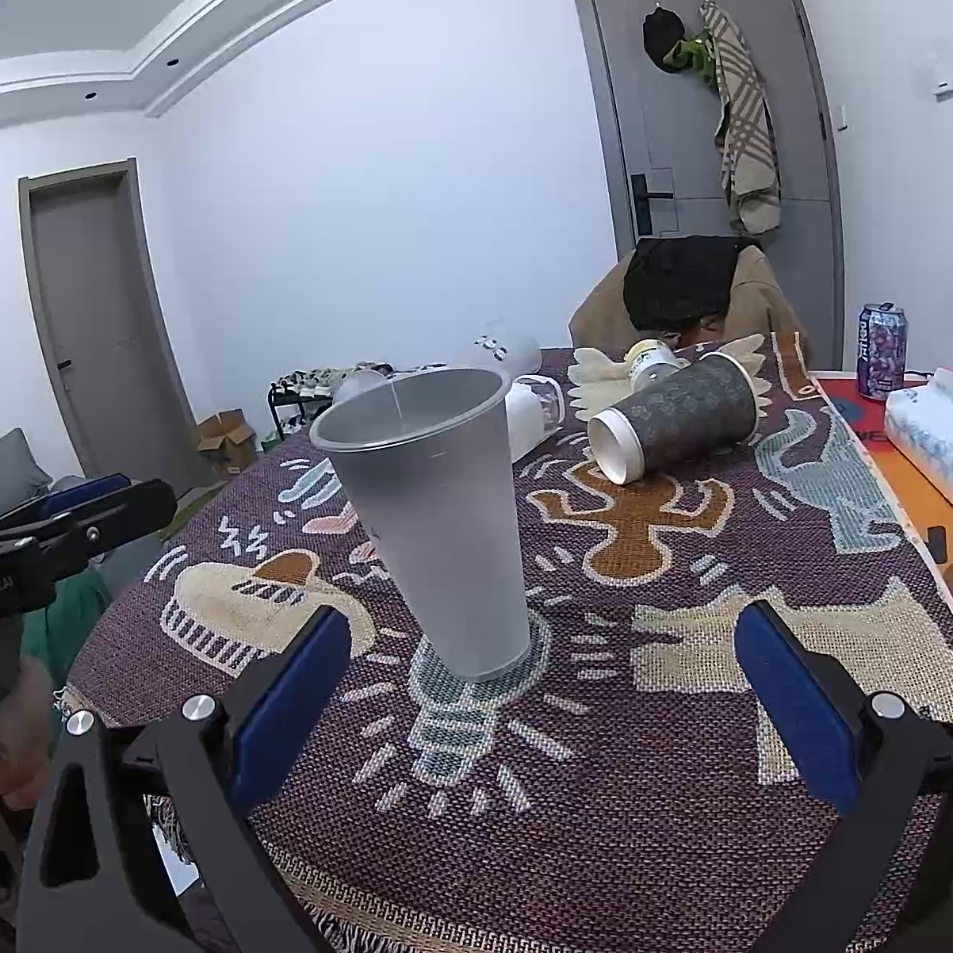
Turn this photo 90° to the right: does the frosted grey plastic cup at (419, 446) end up below or above the tissue pack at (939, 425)? above
Suppose someone mistakenly exchanged the positions of the dark textured cup at (697, 411) and the frosted grey plastic cup at (419, 446). Would the frosted grey plastic cup at (419, 446) end up on the left or right of the dark textured cup at (697, 411) from this camera's view? right
Imagine a barrier running down the right edge of the frame. Which would be nearer to it sideways, the tissue pack or the dark textured cup at (697, 411)? the tissue pack
